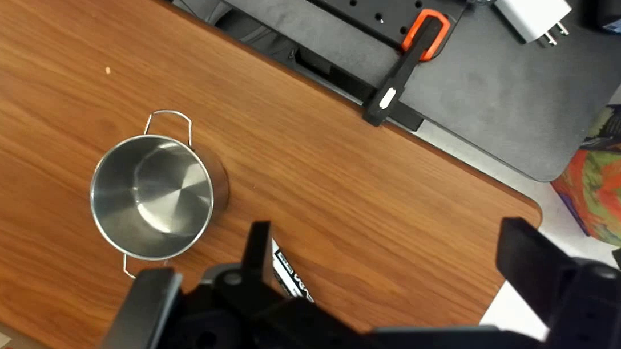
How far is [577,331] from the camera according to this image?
3.23 inches

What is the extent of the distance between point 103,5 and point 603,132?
0.988 m

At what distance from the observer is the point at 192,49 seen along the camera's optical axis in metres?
0.382

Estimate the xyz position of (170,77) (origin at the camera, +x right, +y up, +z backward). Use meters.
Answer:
(-0.127, 0.088, -0.385)

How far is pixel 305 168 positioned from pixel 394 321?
6.60 inches

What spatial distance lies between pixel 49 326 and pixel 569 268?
1.514 ft

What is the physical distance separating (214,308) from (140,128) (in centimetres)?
32.4

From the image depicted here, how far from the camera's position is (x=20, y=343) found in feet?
1.331

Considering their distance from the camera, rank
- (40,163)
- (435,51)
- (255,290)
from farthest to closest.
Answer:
(40,163)
(435,51)
(255,290)

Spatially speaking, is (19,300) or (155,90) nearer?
(155,90)

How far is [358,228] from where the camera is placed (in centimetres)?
38.5

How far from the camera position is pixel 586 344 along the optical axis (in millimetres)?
78

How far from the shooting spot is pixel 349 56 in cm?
38.8

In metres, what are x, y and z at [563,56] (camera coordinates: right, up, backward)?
(0.226, 0.106, -0.375)

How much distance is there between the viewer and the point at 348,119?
1.232 ft

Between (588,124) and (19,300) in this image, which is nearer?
(588,124)

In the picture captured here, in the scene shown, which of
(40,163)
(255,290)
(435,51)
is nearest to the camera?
(255,290)

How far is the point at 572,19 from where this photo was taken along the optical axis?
372mm

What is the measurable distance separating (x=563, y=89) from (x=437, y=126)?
0.113 metres

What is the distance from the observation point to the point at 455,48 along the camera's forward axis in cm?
38.0

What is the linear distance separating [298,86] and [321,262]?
6.39 inches

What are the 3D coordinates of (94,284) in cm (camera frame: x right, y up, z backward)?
(-20.9, -10.7, -40.5)

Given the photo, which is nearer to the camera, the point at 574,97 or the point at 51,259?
the point at 574,97
